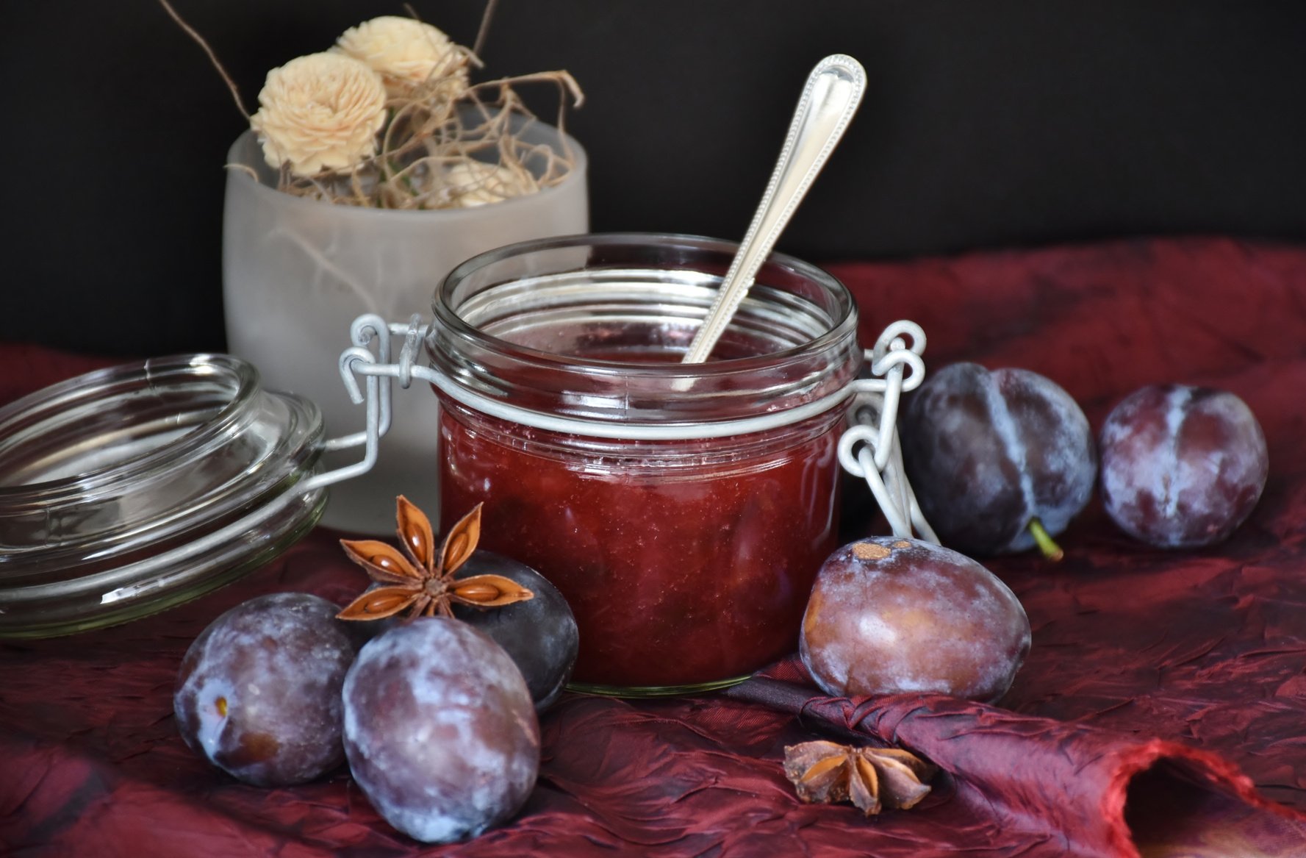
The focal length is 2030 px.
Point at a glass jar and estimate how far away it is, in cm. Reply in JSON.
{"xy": [650, 443], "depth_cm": 39.4}
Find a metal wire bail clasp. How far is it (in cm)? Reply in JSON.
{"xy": [883, 427], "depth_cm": 41.1}
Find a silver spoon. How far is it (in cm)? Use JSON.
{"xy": [786, 184], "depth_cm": 43.9}
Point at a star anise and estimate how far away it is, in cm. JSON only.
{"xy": [423, 571], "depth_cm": 38.6}
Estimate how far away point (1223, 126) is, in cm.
58.0
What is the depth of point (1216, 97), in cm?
57.5
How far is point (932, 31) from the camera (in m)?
0.56
